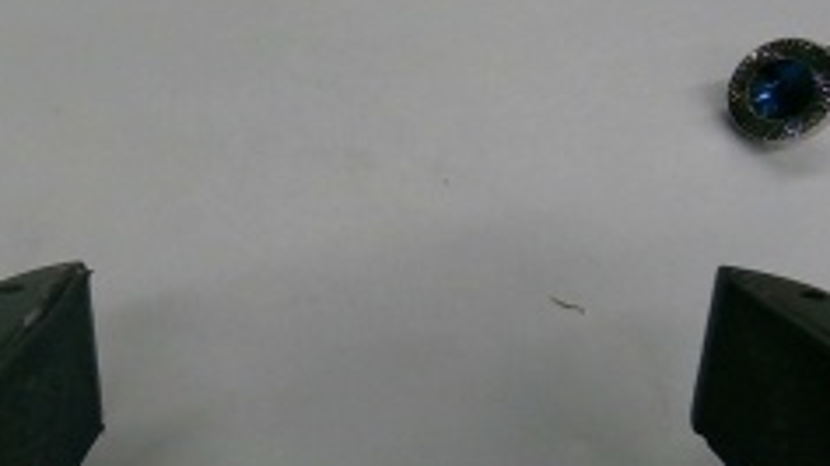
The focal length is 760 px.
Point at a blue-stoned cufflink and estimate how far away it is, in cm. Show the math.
Position in the image: (793, 78)
Edges: (783, 41), (819, 128)
Span in the image = √((819 - 783)² + (128 - 41)²) = 94 px
Real span ≈ 1.7 cm
Distance from the camera = focal length · real span / span in the image = 760 · 1.7 / 94 = 13.7 cm
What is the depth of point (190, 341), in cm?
11.7
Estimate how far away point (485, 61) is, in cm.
15.1
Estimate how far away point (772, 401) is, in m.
0.080
